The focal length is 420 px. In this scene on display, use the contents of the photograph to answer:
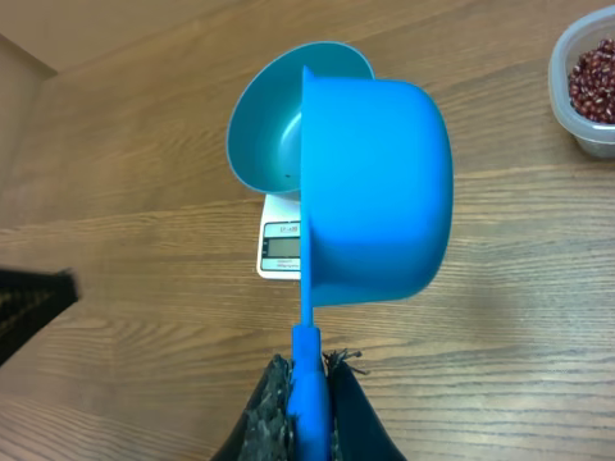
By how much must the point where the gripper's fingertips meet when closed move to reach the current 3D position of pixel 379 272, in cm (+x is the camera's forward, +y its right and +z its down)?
(1.7, 1.7, -2.3)

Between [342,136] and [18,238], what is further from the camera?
[18,238]

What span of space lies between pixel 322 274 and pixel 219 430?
1.329 feet

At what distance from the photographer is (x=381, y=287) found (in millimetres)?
116

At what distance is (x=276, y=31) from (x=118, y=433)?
590 mm

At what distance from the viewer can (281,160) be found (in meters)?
0.474

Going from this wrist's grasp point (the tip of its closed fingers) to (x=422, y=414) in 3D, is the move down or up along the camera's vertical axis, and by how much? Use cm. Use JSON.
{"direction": "down", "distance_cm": 12.4}

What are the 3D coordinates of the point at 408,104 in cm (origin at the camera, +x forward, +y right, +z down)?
(11.7, 2.9, -3.6)

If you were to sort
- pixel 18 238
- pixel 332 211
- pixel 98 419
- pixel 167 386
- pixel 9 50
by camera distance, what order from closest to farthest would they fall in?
pixel 332 211, pixel 167 386, pixel 98 419, pixel 18 238, pixel 9 50

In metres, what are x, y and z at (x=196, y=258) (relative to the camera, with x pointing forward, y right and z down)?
(0.547, -0.144, 0.036)

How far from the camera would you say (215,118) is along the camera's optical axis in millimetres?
624

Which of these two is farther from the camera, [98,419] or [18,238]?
[18,238]

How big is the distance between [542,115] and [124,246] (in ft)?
1.861

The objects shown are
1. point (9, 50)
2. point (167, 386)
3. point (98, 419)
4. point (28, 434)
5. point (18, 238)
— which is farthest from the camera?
point (9, 50)

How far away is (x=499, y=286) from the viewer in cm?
35.7

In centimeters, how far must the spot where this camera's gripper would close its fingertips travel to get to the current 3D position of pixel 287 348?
35.5

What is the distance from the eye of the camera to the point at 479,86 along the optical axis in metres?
0.429

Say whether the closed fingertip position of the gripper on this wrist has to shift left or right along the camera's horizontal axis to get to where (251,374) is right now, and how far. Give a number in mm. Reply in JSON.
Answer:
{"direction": "left", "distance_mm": 62}

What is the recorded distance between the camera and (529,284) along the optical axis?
0.345 m

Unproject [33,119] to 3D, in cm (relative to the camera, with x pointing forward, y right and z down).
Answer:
(93.4, -60.7, -24.6)

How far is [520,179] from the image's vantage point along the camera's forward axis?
37.7cm

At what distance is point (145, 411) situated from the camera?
505 mm

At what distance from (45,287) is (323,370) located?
0.221m

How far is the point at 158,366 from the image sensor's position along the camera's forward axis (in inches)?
20.39

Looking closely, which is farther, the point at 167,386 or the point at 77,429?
the point at 77,429

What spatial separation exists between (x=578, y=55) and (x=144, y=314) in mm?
561

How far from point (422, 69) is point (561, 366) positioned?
337 mm
